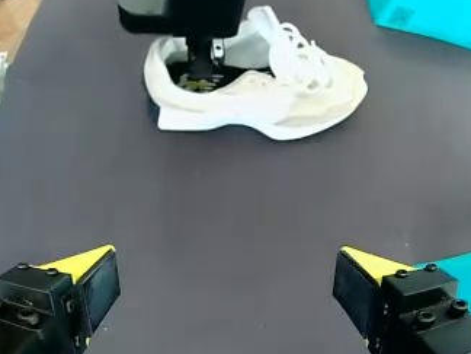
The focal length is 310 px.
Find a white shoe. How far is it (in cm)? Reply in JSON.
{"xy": [313, 89], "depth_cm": 34.4}
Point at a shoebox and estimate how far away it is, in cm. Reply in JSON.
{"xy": [464, 9], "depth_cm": 39.0}
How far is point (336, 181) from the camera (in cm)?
38.4
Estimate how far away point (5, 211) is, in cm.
34.8
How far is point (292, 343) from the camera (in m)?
0.312
